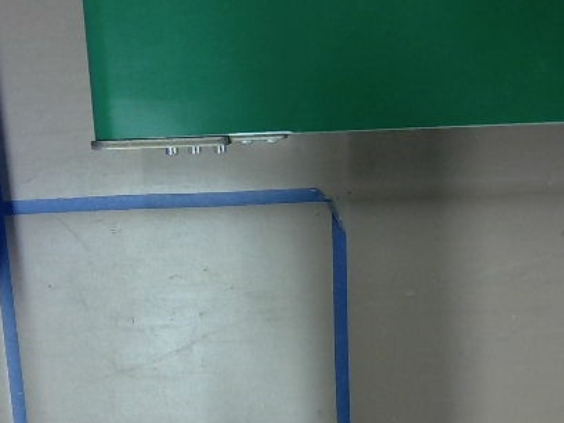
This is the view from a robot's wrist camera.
**Question:** Is point 375,40 nearer than 470 mm to the camera or not?
A. Yes
B. No
**Answer:** A.

**Question:** What distance separates point 98,166 from the camera?
A. 207 mm
B. 447 mm
C. 969 mm
**Answer:** B.

**Question:** At what distance from the camera does point 97,11 appear?
A. 368 mm
B. 188 mm
**Answer:** A.

**Question:** Find the depth of point 295,184.
A. 448 mm
B. 900 mm
C. 1807 mm
D. 223 mm
**Answer:** A.

**Question:** Let me check the distance from point 545,279 to point 97,11.
A. 725 mm
B. 347 mm
C. 1516 mm
**Answer:** B.

**Question:** Estimate the real-world distance between point 365,369 and point 375,40.
A. 462 mm
B. 236 mm
**Answer:** B.

**Question:** For this image, determine the depth of point 365,369.
A. 467 mm
B. 873 mm
**Answer:** A.

**Question:** How far is point 2,202 from me, looking through this camera?
A. 262 mm
B. 451 mm
**Answer:** B.

